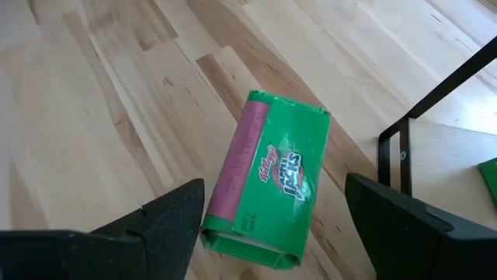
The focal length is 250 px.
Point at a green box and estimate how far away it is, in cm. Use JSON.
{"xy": [258, 220], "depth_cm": 9.5}
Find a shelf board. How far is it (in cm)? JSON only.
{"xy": [449, 148], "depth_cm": 20.1}
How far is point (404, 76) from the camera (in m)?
0.285
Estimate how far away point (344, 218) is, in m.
0.220
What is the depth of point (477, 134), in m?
0.207
